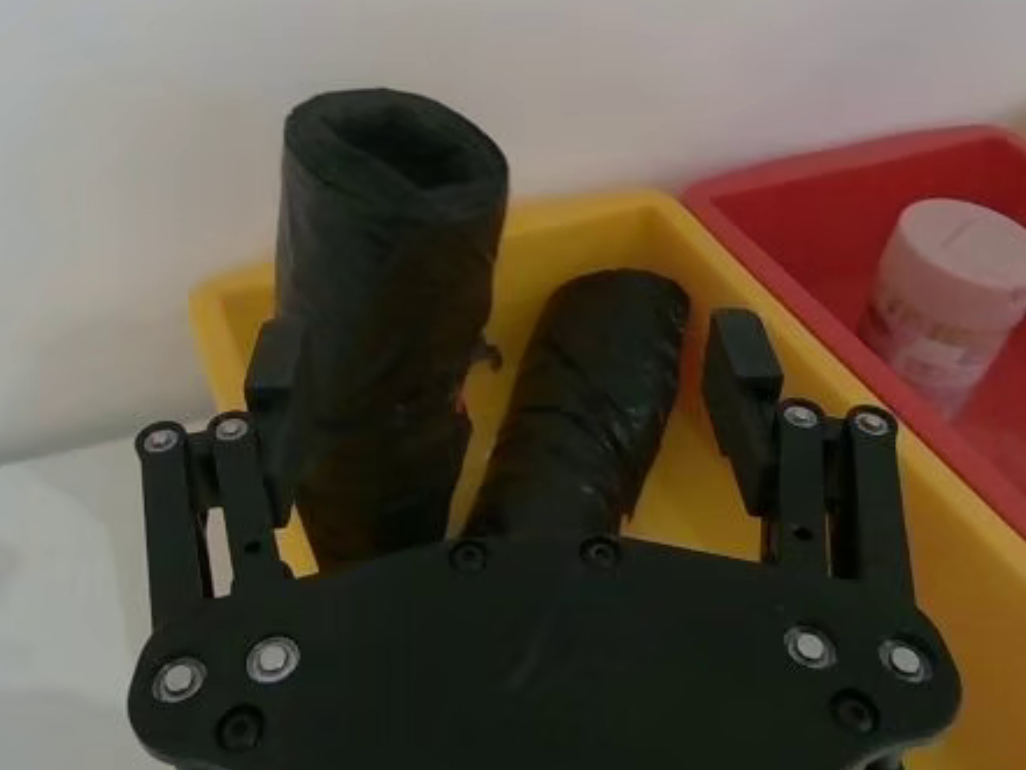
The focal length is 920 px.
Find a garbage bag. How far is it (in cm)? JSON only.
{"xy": [596, 380], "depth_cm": 30.4}
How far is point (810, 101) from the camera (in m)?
0.37
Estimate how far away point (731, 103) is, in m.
0.35
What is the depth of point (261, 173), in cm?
27.2
